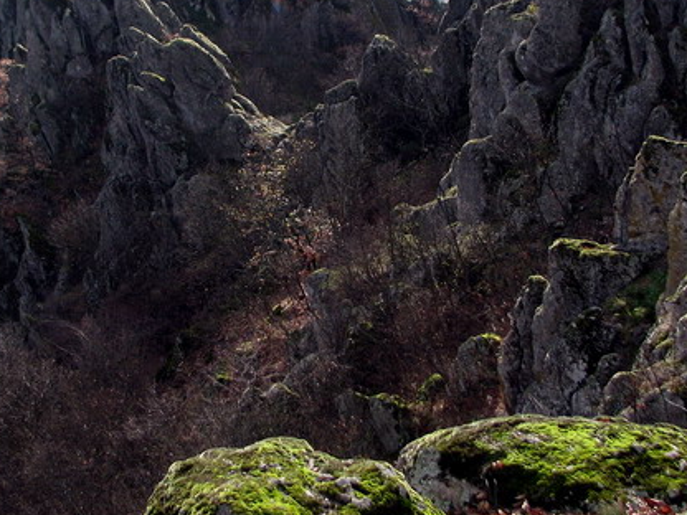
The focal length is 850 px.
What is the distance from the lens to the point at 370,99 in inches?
1764

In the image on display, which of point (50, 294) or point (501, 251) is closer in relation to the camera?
point (501, 251)

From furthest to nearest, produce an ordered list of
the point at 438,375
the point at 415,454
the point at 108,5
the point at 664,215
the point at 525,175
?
the point at 108,5
the point at 525,175
the point at 438,375
the point at 664,215
the point at 415,454

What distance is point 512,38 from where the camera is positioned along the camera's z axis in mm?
35925

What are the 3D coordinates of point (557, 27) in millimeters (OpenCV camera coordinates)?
(8180, -8887, 32874)

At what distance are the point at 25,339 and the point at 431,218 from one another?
22.5 meters

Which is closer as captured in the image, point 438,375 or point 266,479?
point 266,479

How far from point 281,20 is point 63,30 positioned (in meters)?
17.0

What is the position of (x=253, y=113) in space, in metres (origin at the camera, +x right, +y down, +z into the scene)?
(-5.36, -8.59, 49.55)

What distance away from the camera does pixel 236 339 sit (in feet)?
127

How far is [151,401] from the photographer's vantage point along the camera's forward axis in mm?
29475

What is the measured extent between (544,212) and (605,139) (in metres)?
3.22

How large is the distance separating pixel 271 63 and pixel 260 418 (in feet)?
131

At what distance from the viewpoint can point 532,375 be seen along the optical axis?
70.5 ft

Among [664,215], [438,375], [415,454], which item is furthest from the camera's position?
[438,375]

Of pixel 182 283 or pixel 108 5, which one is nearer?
pixel 182 283

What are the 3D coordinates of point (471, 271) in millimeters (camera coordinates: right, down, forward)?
(4430, 450, 30348)

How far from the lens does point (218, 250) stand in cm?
4282

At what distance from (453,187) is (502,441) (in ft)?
79.3

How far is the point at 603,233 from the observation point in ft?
91.7

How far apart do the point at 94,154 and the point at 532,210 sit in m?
31.0

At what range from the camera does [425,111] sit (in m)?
44.4

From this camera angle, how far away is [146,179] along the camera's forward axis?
47764 millimetres
